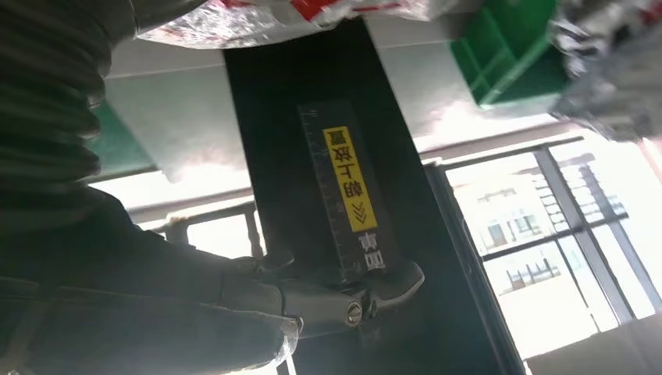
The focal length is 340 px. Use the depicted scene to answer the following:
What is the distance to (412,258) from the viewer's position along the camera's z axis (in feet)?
0.93
